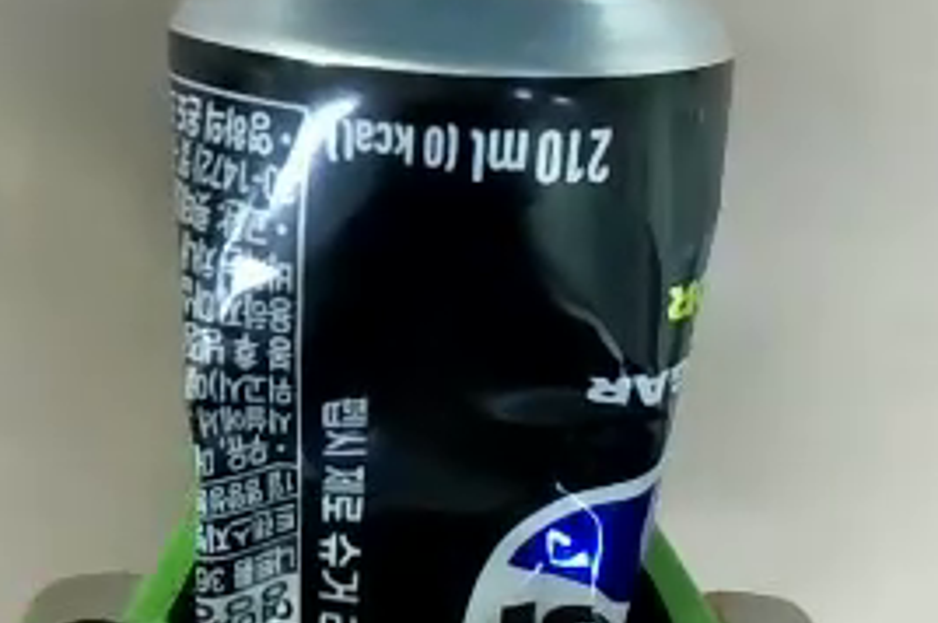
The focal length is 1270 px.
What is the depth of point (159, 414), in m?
0.16
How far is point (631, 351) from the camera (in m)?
0.10
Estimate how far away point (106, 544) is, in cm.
16.2
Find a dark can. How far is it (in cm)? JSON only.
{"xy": [446, 138], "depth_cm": 9.3}
